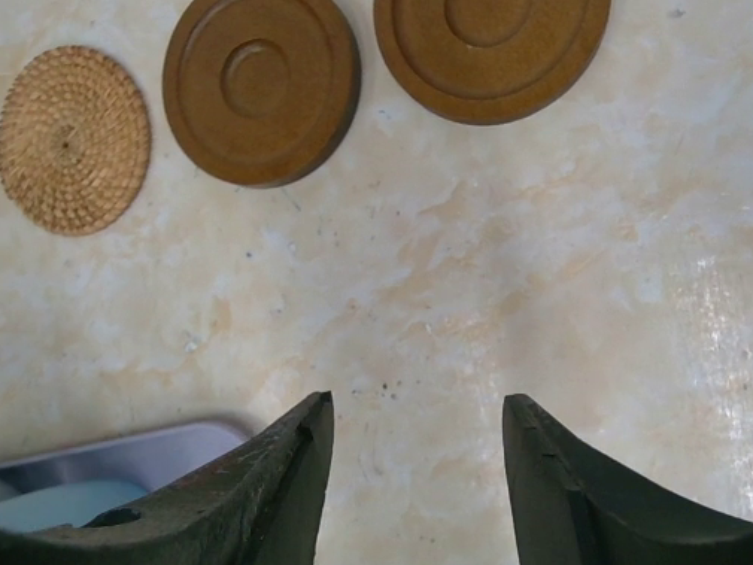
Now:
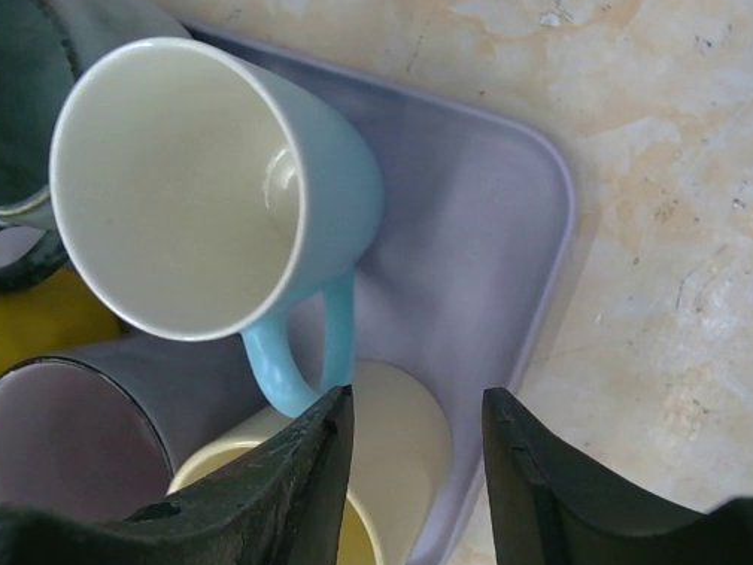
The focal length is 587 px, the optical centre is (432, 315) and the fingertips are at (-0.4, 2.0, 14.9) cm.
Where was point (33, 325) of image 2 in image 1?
out of view
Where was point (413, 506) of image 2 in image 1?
out of view
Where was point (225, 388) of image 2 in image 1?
out of view
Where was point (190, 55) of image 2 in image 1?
out of view
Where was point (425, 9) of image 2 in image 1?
[124, 379]
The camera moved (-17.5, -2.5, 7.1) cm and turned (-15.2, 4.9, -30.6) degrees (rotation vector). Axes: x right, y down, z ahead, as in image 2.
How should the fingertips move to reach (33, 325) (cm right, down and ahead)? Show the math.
Same point in image 1: out of view, so can't triangulate
Estimated depth ≈ 24.8 cm
Right of the camera ≈ -17.1 cm
Down from the camera ≈ 0.5 cm
From the fingertips = (right, down, depth) − fingertips = (-17.1, 0.5, 24.8) − (-0.4, 2.0, 14.9) = (-16.7, -1.5, 9.9) cm
Between the fingers? no
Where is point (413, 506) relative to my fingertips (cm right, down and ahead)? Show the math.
Same point in image 1: out of view, so can't triangulate
Estimated depth ≈ 20.8 cm
Right of the camera = (x − centre x) × depth / focal length = (413 − 432) × 20.8 / 587 = -0.7 cm
Down from the camera = (y − centre y) × depth / focal length = (506 − 315) × 20.8 / 587 = 6.8 cm
From the fingertips = (right, down, depth) − fingertips = (-0.7, 6.8, 20.8) − (-0.4, 2.0, 14.9) = (-0.3, 4.8, 5.9) cm
Between the fingers? no
